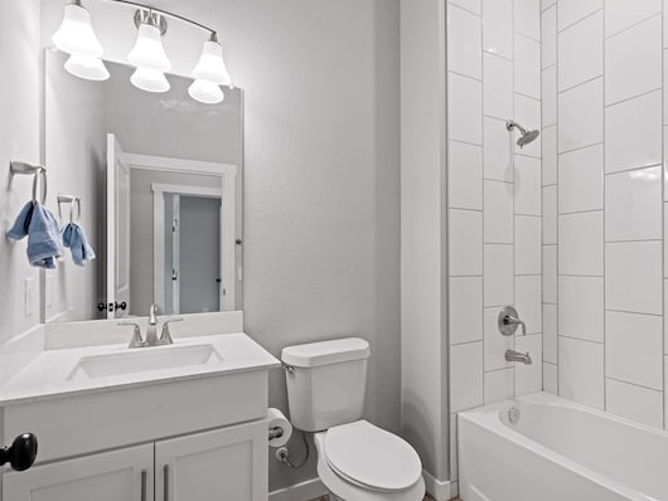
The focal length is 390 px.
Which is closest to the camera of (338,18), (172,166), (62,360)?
(62,360)

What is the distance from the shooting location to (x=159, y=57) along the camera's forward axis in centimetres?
152

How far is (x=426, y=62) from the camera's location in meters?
1.89

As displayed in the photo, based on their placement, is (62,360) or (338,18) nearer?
(62,360)

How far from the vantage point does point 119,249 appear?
61.1 inches

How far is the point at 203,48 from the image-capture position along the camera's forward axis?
161 centimetres

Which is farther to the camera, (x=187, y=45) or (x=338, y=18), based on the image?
(x=338, y=18)

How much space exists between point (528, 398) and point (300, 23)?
7.21 feet

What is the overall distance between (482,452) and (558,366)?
0.70m

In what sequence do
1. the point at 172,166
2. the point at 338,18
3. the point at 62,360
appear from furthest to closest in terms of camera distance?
the point at 338,18, the point at 172,166, the point at 62,360

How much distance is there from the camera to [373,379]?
2.02 meters

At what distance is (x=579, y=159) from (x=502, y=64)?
0.62 meters

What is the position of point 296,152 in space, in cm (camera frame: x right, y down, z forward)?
(-17, -45, 183)

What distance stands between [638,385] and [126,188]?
2.31m

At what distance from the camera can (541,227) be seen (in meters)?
2.14

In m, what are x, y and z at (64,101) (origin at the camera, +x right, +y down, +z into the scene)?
(-0.98, -0.54, 1.45)

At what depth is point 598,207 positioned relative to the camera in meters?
1.86

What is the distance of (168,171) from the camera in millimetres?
1618

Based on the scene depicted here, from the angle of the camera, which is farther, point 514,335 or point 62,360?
point 514,335

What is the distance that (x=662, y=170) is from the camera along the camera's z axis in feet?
5.27

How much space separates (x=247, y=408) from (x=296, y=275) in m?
0.72

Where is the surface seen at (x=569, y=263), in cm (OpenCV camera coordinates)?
(122, 7, 200)

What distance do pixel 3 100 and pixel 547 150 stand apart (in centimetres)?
231
